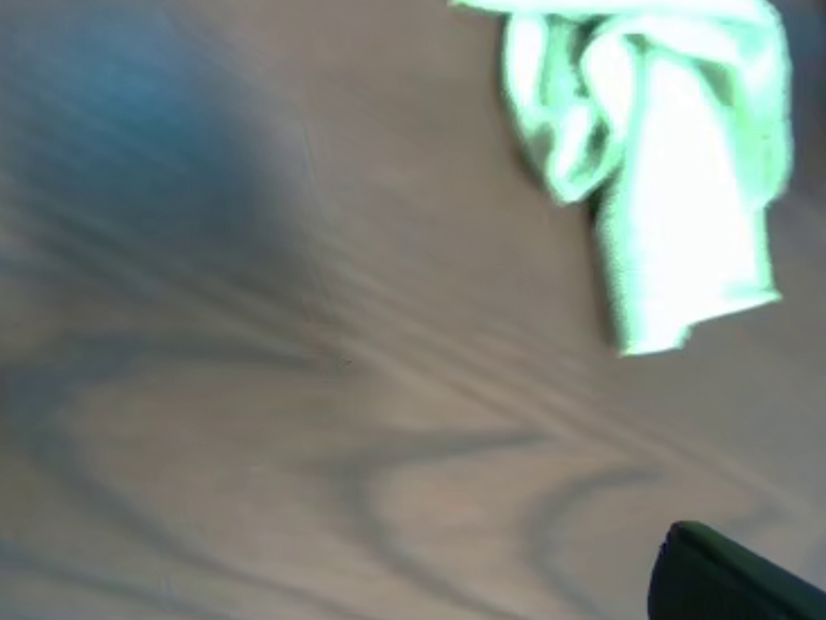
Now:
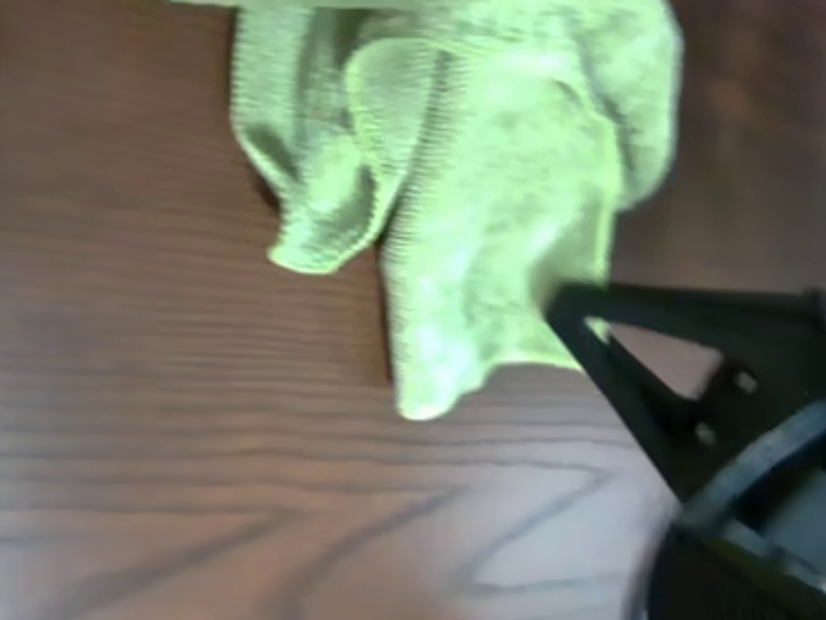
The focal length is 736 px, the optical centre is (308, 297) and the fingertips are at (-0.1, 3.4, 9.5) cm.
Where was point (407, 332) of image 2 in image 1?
[631, 272]
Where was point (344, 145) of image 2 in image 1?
[584, 106]
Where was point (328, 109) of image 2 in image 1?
[569, 90]
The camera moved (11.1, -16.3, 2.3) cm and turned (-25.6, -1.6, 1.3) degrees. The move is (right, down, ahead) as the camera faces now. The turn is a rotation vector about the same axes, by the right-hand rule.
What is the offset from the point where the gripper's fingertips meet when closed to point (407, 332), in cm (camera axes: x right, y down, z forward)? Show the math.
Same point in image 1: (631, 272)
Lens distortion: small
Without the rotation = (631, 272) rotated by (25.6, 1.6, -1.3) degrees = (696, -99)
Disparity in y = -99 - 332 = -431 px
Pixels from centre = -99 - 297 = -396 px
Depth = (focal length * move down - pixels from centre * move ahead) / disparity = (736 * (-16.3) - (-396) * 2.3) / (-431) = (-11996.8 - (-910.8)) / (-431) = -11086 / (-431) = 25.7 cm
Right of the camera = (x - centre x) * depth / focal length = (407 - 308) * 25.7 / 736 = 3.5 cm
Down from the camera = (y - centre y) * depth / focal length = (332 - 297) * 25.7 / 736 = 1.2 cm
Offset = (right, down, depth) - fingertips = (3.5, 1.2, 25.7) - (-0.1, 3.4, 9.5) = (3.6, -2.2, 16.2) cm
Would closing now pinch that exact spot? no
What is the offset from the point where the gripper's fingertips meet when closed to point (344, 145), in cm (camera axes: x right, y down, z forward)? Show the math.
Same point in image 1: (584, 106)
Lens distortion: small
Without the rotation = (584, 106) rotated by (25.6, 1.6, -1.3) degrees = (677, -339)
Disparity in y = -339 - 145 = -484 px
Pixels from centre = -339 - 297 = -636 px
Depth = (focal length * move down - pixels from centre * move ahead) / disparity = (736 * (-16.3) - (-636) * 2.3) / (-484) = (-11996.8 - (-1462.8)) / (-484) = -10534 / (-484) = 21.8 cm
Right of the camera = (x - centre x) * depth / focal length = (344 - 308) * 21.8 / 736 = 1.1 cm
Down from the camera = (y - centre y) * depth / focal length = (145 - 297) * 21.8 / 736 = -4.5 cm
Offset = (right, down, depth) - fingertips = (1.1, -4.5, 21.8) - (-0.1, 3.4, 9.5) = (1.2, -7.9, 12.3) cm
Would closing now pinch that exact spot? no
